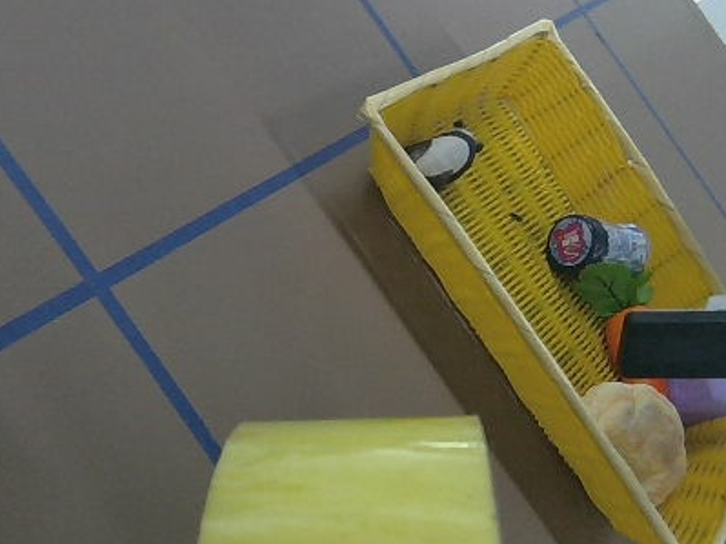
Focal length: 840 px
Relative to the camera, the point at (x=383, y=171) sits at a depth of 23.2 in.
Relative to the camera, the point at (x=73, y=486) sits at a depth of 15.2 in.
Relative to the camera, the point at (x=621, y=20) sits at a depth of 42.2 in.
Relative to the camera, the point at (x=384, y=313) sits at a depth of 23.0 in.
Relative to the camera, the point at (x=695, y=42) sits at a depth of 48.4 in.
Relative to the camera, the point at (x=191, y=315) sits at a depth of 18.6 in.
